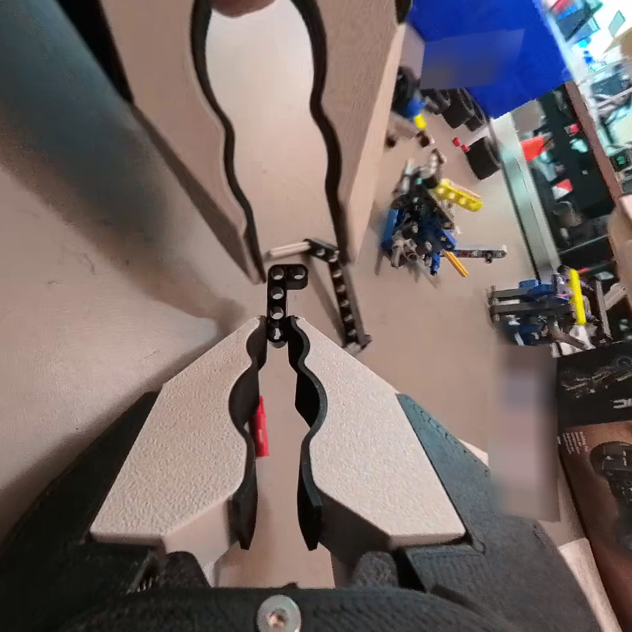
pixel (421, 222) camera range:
27 centimeters
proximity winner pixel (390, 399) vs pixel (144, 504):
pixel (144, 504)
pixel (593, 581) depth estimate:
33 centimeters
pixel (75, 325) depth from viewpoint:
11 centimeters
